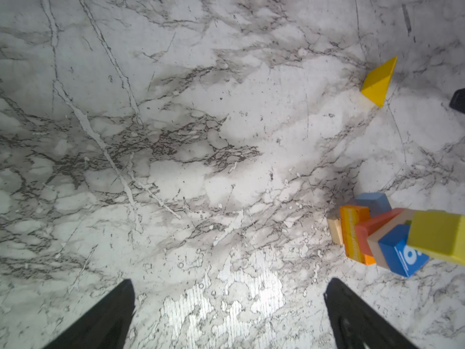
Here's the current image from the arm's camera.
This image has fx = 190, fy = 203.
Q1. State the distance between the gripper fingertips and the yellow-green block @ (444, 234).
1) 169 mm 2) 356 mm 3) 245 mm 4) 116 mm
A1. 1

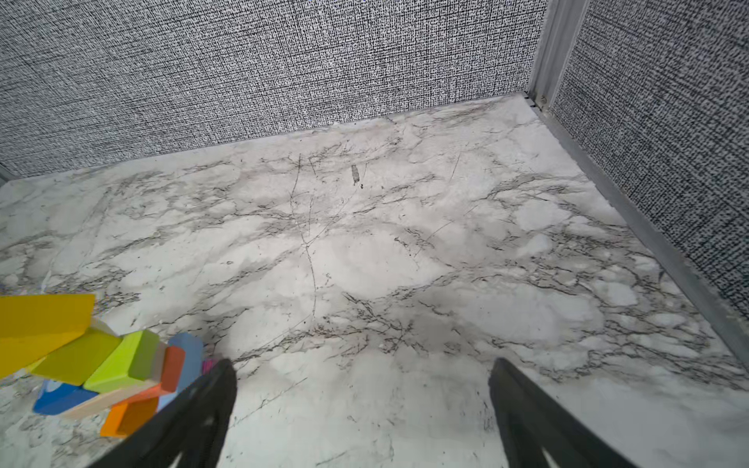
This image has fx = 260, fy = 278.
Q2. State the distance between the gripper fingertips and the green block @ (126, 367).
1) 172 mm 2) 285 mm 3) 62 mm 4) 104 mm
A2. 1

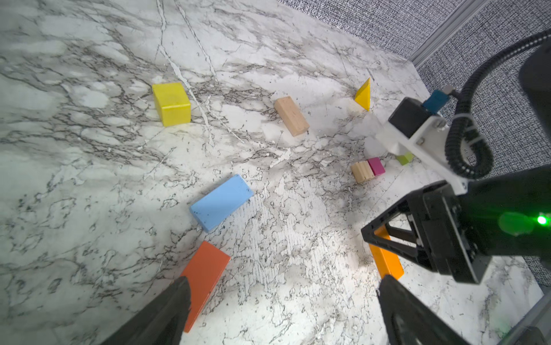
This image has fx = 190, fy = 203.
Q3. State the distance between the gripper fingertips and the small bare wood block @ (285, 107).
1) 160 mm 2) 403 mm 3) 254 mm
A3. 3

